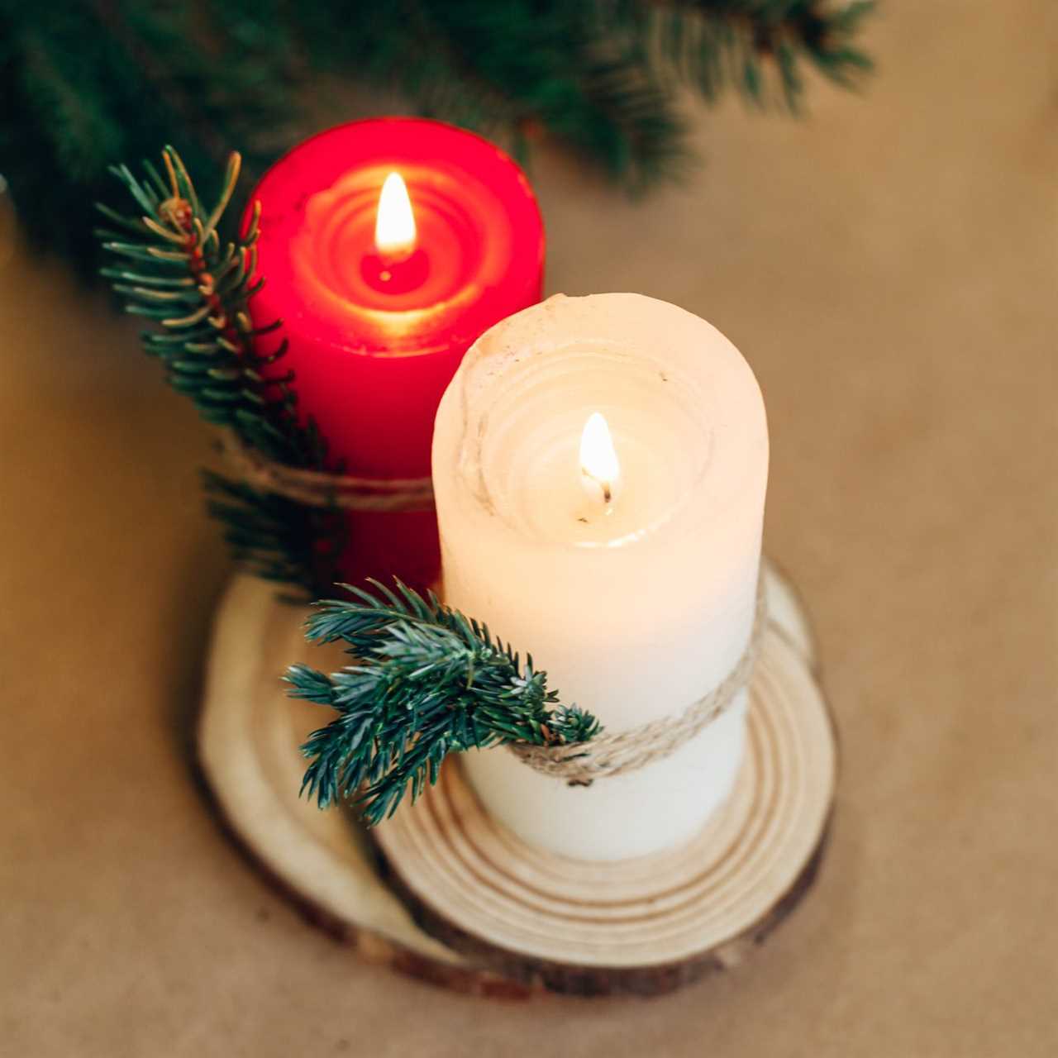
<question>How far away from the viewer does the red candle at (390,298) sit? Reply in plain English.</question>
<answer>Roughly 494 mm from the viewpoint.</answer>
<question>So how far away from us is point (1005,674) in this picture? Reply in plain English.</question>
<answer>Maybe 598 mm.</answer>
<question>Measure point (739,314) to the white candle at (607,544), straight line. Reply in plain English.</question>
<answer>It comes to 262 mm.</answer>
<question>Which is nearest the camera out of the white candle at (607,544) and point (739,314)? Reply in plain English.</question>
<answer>The closer one is the white candle at (607,544).</answer>
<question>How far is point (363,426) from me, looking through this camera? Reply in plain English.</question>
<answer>Depth: 504 mm.</answer>
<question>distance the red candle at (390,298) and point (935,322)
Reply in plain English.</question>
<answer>Straight line: 241 mm.</answer>
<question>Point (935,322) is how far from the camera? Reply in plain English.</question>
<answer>Roughly 669 mm from the viewpoint.</answer>
